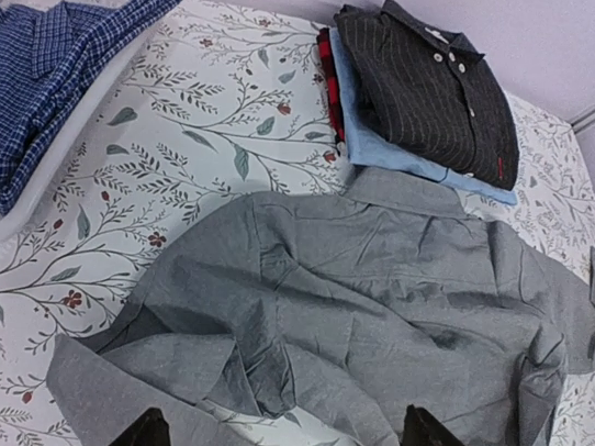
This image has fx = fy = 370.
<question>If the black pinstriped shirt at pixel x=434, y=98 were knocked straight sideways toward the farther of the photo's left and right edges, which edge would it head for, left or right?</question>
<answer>Left.</answer>
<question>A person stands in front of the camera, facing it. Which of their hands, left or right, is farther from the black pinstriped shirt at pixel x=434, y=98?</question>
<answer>Right.</answer>
